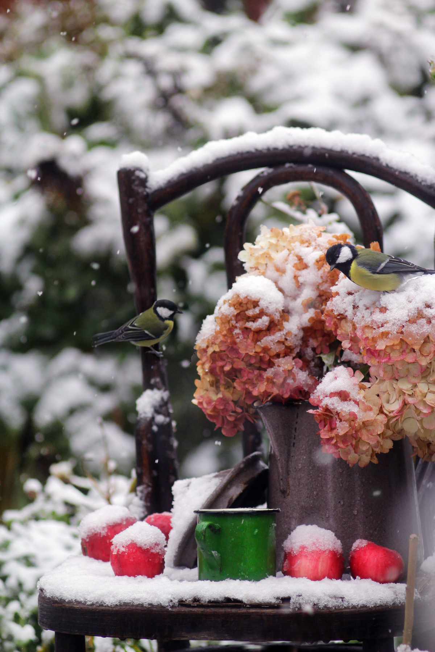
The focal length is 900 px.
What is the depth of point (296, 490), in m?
0.97
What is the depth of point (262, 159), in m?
1.21
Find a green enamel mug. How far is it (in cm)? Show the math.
Location: (236, 544)
Endpoints: (197, 545), (275, 542)
Span in pixels = sqrt((275 - 197)^2 + (545 - 542)^2) = 78 px
True span: about 7.8 cm
Distance = focal length * true span / span in pixels = 900 * 7.8 / 78 = 90.0 cm
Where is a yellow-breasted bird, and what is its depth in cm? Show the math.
Location: (144, 326)
Endpoints: (92, 345), (181, 312)
Span in pixels = sqrt((181 - 92)^2 + (345 - 312)^2) = 95 px
True span: about 12.1 cm
Distance = focal length * true span / span in pixels = 900 * 12.1 / 95 = 114.6 cm
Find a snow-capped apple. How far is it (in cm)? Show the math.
Location: (313, 554)
Endpoints: (284, 546), (344, 562)
Span in pixels = sqrt((344 - 284)^2 + (562 - 546)^2) = 62 px
True span: about 6.3 cm
Distance = focal length * true span / span in pixels = 900 * 6.3 / 62 = 91.5 cm
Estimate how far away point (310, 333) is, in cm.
97.8
